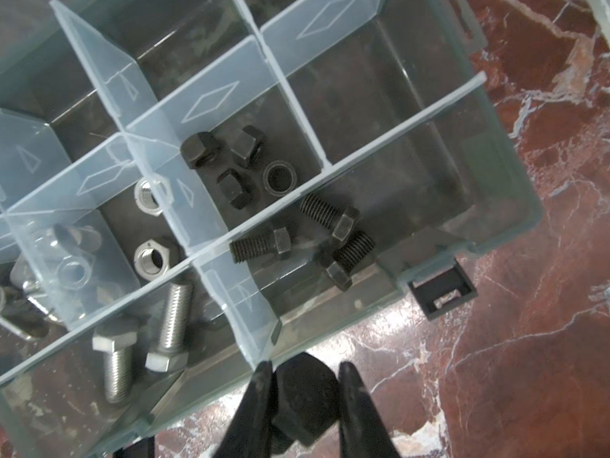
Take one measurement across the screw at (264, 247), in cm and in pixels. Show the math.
Real size ≈ 3.4 cm
Endpoints: (232, 256), (290, 241)
Size in pixels = sqrt((290 - 232)^2 + (256 - 241)^2) = 60 px
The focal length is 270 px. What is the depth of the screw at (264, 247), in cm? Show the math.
Distance from the camera = focal length * real size / size in pixels = 270 * 3.4 / 60 = 15.3 cm
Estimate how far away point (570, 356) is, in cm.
17.3
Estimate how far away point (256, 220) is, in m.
0.12
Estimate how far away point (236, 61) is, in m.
0.12
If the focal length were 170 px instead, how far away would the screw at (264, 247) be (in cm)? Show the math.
Distance from the camera = focal length * real size / size in pixels = 170 * 3.4 / 60 = 9.6 cm
